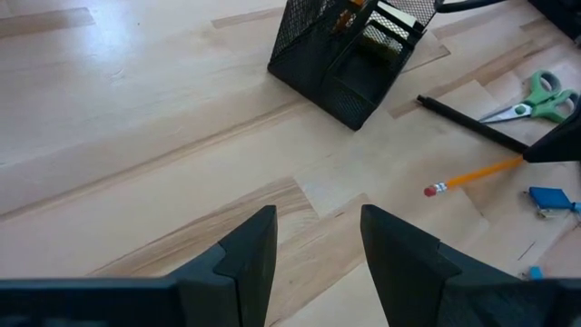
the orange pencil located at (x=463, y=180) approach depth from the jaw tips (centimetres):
16
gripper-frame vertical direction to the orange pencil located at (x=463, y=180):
down
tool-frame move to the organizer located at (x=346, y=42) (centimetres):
4 right; 7 up; 19 forward
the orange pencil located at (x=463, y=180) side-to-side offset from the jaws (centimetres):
15 right
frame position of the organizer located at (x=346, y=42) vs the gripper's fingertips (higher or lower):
higher
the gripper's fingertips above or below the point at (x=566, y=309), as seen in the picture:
above
